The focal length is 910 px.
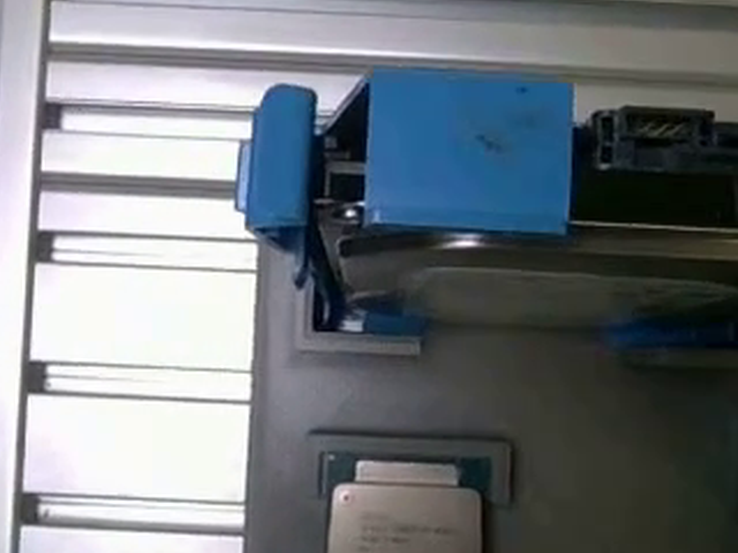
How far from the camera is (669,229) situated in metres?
0.12

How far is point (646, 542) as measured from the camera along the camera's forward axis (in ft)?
0.82

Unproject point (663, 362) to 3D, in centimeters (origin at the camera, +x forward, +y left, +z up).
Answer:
(24.7, -8.1, -2.4)

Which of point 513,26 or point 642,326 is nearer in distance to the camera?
point 642,326

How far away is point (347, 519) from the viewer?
0.24 metres

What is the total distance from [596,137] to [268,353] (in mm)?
155

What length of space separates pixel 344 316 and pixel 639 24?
125mm

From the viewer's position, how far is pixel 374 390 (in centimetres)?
25.4

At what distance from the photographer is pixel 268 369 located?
0.837 feet

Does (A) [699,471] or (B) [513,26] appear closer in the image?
(A) [699,471]

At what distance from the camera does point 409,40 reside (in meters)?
0.27

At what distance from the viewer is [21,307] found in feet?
0.87

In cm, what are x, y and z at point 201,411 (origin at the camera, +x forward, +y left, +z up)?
(26.3, 4.9, -3.9)

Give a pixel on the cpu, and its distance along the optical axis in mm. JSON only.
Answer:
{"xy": [407, 542], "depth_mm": 240}

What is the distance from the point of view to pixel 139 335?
26.5 centimetres

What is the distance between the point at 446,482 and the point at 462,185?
0.494ft

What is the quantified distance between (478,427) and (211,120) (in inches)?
4.70
